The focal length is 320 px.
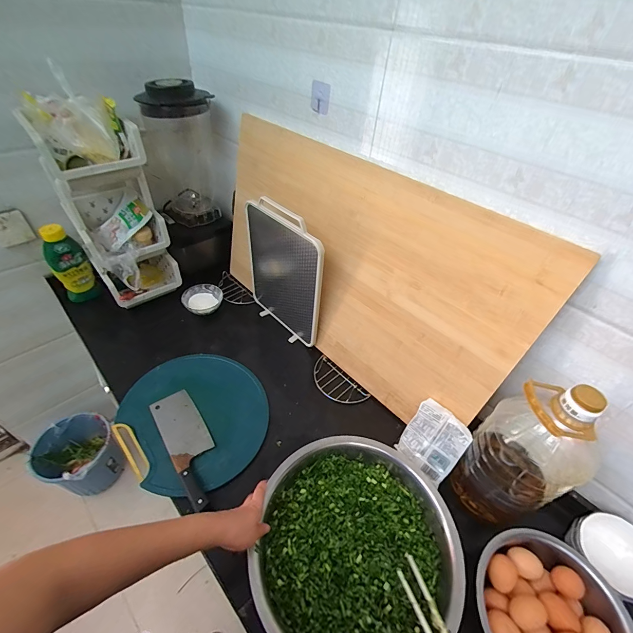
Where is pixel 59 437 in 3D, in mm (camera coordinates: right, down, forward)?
(-957, 450, 1201)

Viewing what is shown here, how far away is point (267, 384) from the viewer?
87.0 centimetres

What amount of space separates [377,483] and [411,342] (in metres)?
0.293

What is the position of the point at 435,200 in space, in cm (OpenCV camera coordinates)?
(21.6, -21.0, 58.6)

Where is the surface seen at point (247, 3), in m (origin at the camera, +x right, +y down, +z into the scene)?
(-0.155, -0.707, 0.729)

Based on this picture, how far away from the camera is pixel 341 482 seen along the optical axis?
0.633m

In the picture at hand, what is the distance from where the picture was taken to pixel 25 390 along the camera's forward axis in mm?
1170

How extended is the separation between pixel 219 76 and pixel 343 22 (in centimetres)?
48.0

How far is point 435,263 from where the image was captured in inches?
24.47

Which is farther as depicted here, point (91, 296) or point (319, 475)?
point (91, 296)

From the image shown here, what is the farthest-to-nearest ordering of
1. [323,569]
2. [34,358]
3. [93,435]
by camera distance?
[93,435] > [34,358] > [323,569]

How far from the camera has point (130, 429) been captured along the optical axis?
0.735m

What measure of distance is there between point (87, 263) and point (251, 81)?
705mm

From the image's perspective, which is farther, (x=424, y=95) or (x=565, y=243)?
(x=424, y=95)

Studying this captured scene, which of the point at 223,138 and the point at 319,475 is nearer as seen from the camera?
the point at 319,475

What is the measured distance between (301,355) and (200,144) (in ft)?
2.412

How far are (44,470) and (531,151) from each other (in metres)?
1.707

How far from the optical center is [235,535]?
455 millimetres

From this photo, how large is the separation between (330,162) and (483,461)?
2.321 ft

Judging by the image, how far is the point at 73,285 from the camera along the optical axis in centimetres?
98.2

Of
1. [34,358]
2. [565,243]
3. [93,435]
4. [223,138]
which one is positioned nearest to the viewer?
[565,243]

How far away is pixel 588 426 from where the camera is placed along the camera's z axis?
473mm

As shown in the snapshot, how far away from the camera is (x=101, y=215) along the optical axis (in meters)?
1.014
